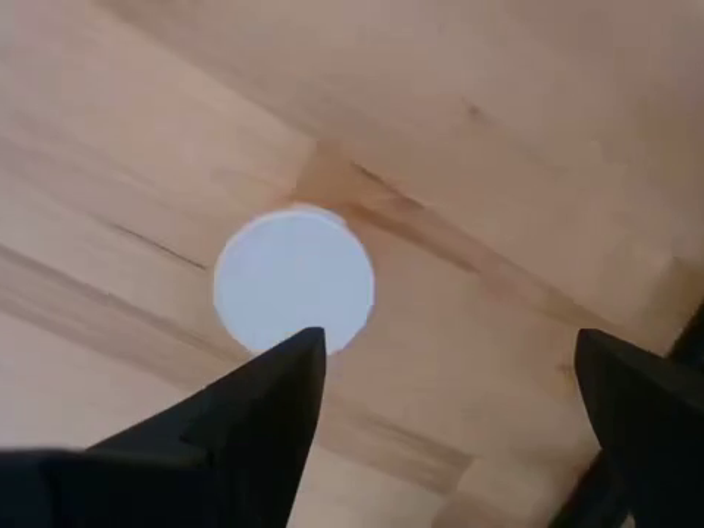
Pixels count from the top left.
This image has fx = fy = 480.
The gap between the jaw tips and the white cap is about 0.053 m.
